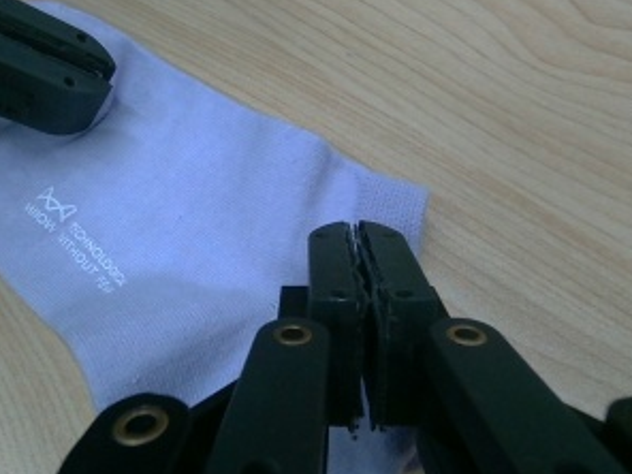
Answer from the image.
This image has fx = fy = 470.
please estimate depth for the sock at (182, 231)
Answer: Depth: 11.8 cm.
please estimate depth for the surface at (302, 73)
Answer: Depth: 15.6 cm.
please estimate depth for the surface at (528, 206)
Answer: Depth: 12.6 cm.
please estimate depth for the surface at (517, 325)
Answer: Depth: 11.3 cm.
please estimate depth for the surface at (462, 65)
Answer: Depth: 15.1 cm.
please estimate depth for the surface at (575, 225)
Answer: Depth: 12.2 cm.
